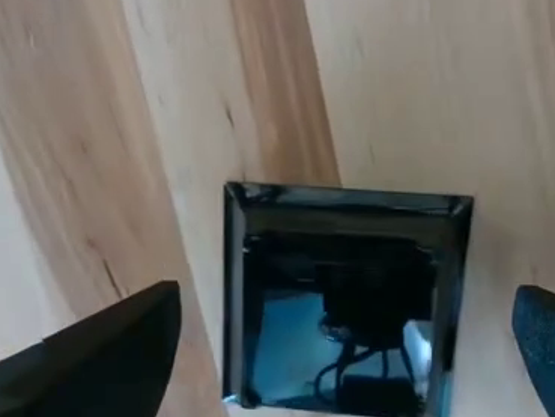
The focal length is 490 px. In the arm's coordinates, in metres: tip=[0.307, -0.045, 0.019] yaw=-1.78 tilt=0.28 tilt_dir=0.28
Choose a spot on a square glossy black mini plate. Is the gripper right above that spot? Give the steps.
Square glossy black mini plate: at (340, 304)
Where the gripper would land: (358, 310)
Gap right in the image ≈ -0.004 m
Gap up in the image ≈ 0.001 m
Image right, in the arm's axes = (cos(yaw), sin(yaw)) = (cos(-1.78), sin(-1.78)) = (-0.208, -0.978)
Image up, in the arm's axes = (-sin(yaw), cos(yaw)) = (0.978, -0.208)
Move = gap right * image right + gap up * image up = -0.004 * (-0.208, -0.978) + 0.001 * (0.978, -0.208) = (0.002, 0.004) m
New position = tip + move = (0.307, -0.045) + (0.002, 0.004) = (0.309, -0.041) m
Length of the move = sqrt(0.002^2 + 0.004^2) = 0.004 m
Lined up (within 0.02 m)? 0.004 < 0.02, so yes
